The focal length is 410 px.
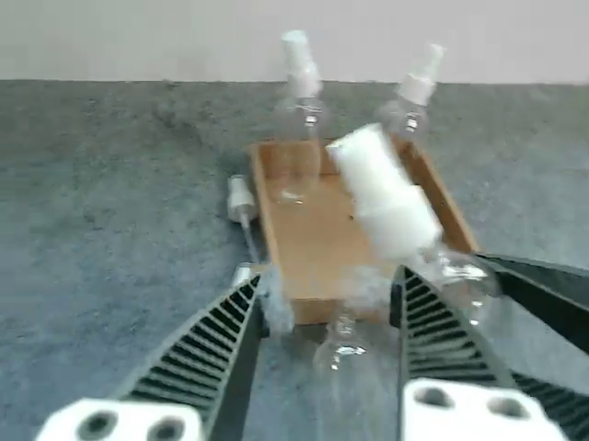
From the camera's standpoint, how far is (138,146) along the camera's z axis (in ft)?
1.232

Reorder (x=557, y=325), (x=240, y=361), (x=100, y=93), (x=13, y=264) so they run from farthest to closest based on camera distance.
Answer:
(x=100, y=93) → (x=13, y=264) → (x=557, y=325) → (x=240, y=361)

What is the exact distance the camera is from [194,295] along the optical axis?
29.7cm

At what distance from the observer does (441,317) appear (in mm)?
102

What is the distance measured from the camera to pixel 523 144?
43.5 cm

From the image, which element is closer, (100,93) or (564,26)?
(100,93)

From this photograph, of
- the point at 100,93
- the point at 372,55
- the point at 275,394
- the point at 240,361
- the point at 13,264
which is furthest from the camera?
the point at 372,55

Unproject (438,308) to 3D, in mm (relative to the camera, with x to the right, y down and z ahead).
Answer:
(37, 23, 107)

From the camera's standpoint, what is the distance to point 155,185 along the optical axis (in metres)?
0.352

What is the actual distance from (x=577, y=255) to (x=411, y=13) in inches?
11.69

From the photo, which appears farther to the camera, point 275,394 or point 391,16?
point 391,16

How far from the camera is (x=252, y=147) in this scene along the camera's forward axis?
1.122 ft

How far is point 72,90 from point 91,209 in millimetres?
156

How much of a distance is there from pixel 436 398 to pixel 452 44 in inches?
19.91

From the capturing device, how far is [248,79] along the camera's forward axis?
478 mm

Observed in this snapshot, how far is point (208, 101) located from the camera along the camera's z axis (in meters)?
0.426

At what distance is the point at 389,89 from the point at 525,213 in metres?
0.200

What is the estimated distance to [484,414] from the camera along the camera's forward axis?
0.071 metres

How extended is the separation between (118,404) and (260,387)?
0.658 ft

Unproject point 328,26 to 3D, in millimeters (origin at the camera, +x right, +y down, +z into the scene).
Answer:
(37, -209, 449)

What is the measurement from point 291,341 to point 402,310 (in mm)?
191

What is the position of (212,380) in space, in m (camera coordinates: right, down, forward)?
(-0.017, 0.034, 0.089)

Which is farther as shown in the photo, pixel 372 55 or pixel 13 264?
pixel 372 55
